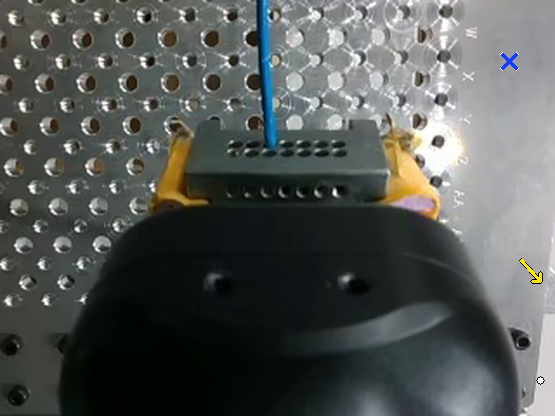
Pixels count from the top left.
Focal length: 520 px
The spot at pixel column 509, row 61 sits 0.254m from the camera.
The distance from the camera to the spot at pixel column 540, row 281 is 0.278m.
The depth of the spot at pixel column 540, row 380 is 0.312m.
